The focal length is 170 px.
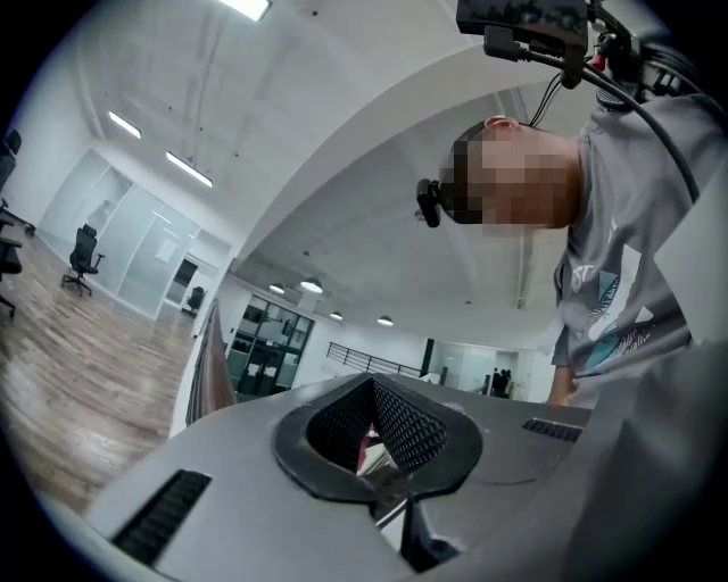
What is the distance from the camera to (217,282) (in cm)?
354.2

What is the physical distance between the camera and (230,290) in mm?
6262

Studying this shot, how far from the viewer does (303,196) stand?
1.373 metres

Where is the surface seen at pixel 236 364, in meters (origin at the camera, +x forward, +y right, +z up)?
(6.450, -6.182, -3.421)

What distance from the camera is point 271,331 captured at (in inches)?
310.44

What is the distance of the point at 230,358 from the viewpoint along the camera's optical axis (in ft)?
20.654

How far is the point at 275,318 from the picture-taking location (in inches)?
319.00

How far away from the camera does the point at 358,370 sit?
26.133ft

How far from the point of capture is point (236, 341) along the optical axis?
6567mm

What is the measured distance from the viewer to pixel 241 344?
6.757 metres
